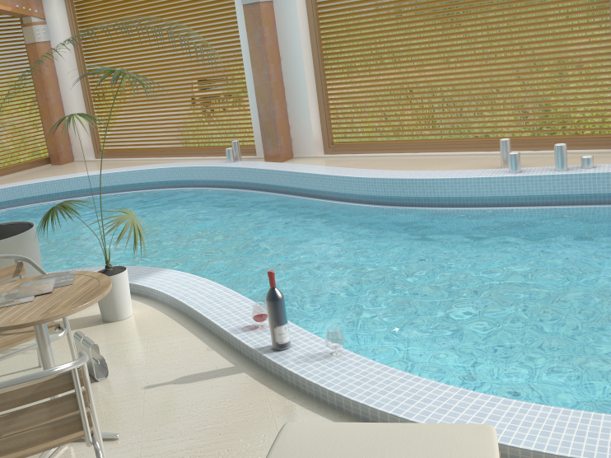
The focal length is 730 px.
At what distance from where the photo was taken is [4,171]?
41.5ft

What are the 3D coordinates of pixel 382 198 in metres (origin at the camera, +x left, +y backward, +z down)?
(-0.86, -8.18, -0.34)

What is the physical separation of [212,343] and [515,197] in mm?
4180

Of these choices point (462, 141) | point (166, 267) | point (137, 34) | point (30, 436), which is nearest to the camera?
point (30, 436)

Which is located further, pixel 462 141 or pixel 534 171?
pixel 462 141

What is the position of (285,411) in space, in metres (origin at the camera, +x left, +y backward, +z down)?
(0.10, -3.46, 0.86)

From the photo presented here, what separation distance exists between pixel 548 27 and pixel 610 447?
22.0 ft

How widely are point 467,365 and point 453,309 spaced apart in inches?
33.6

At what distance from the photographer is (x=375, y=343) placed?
468 centimetres

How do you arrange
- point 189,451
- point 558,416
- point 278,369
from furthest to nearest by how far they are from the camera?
point 278,369
point 189,451
point 558,416

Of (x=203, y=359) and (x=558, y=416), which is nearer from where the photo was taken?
(x=558, y=416)

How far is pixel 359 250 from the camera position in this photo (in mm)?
6667

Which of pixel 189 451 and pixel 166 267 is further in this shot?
pixel 166 267

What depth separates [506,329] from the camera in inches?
183

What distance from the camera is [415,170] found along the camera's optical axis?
26.5ft

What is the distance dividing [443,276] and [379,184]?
2467mm

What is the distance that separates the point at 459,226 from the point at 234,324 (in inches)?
129

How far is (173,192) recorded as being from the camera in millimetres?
10516

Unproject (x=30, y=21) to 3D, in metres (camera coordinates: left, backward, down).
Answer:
(4.80, -12.46, -3.62)

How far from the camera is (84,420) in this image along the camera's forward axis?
2603mm

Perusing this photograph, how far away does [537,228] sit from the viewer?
662cm

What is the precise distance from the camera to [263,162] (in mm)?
9943

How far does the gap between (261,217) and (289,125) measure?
2.43m
